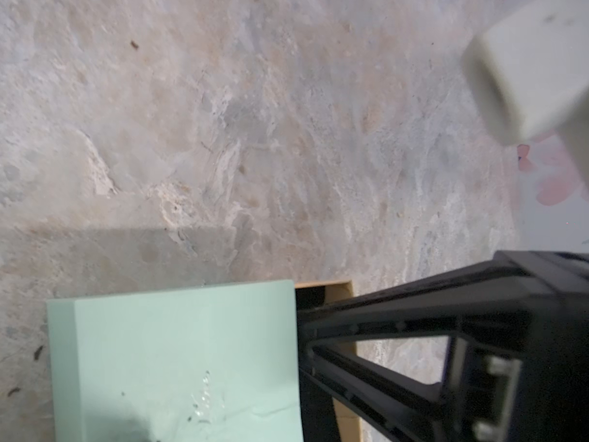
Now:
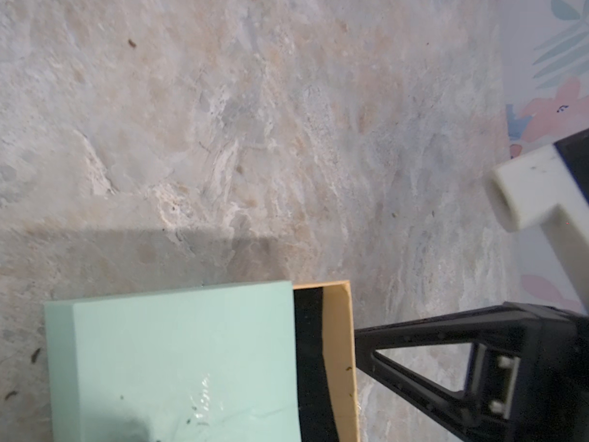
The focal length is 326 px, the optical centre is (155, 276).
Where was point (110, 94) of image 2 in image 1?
[113, 95]
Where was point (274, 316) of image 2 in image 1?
[276, 314]
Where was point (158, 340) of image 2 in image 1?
[159, 338]
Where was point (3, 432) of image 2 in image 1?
[5, 428]
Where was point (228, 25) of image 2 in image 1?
[230, 27]
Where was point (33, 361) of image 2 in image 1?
[36, 358]
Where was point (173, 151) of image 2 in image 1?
[176, 151]
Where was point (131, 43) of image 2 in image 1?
[133, 45]
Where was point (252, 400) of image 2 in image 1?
[253, 398]
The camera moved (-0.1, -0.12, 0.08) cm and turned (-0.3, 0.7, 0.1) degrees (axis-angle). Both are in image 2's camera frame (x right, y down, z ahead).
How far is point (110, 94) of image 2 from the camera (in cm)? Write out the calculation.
Match in image 1: (113, 95)
Lens distortion: small, but non-square pixels can throw off triangulation
Depth: about 13.5 cm
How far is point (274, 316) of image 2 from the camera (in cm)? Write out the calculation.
Match in image 1: (276, 314)
Lens distortion: small
With the camera's turn undone = (276, 314) rotated by (0.3, -0.7, -0.1) degrees = (271, 312)
Shift in y = 312 - 316 = -4 px, too small to triangulate
Depth: about 12.9 cm
